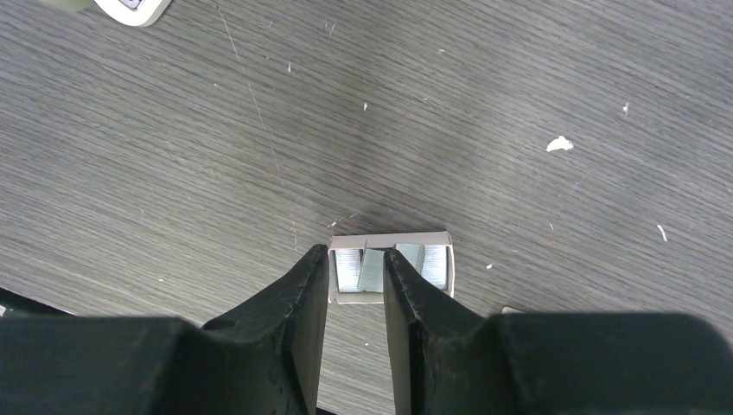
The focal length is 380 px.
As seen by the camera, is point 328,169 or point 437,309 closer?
point 437,309

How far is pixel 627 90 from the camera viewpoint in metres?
0.145

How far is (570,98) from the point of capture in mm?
148

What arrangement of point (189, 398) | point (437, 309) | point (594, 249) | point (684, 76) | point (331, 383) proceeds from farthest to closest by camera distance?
point (331, 383) > point (594, 249) > point (684, 76) > point (437, 309) > point (189, 398)

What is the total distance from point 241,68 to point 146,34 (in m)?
0.041

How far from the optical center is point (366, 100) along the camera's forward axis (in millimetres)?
155

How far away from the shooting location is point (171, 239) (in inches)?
7.37

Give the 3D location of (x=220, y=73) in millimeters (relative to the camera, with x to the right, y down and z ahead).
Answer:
(-59, -58, 155)

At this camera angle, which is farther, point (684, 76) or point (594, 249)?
point (594, 249)

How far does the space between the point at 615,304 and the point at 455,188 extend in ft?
0.331

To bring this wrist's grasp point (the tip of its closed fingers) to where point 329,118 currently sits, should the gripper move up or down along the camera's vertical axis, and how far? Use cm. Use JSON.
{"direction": "up", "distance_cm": 5.8}

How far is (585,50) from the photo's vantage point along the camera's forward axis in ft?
0.463

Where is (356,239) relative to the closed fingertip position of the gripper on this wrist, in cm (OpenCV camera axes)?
(0.0, -0.6, 2.4)

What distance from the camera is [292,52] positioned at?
0.492ft

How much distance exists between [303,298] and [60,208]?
16.8cm

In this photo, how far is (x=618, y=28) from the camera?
0.452ft

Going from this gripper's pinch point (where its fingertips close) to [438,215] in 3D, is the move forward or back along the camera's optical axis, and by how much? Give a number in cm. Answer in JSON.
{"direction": "forward", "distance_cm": 2.2}

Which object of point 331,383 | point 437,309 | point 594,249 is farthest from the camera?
point 331,383

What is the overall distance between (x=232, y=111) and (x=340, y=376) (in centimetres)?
15.3

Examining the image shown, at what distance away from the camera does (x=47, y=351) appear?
3.2 centimetres

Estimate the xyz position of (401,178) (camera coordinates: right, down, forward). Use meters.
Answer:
(0.017, -0.015, 0.166)

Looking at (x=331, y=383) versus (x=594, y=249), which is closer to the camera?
(x=594, y=249)

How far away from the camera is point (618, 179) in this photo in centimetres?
15.8

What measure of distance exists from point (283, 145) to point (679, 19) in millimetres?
159

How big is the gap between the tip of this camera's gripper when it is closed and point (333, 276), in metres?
0.030

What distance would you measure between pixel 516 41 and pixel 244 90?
111mm

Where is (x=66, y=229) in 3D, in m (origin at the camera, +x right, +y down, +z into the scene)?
(-0.152, 0.009, 0.190)
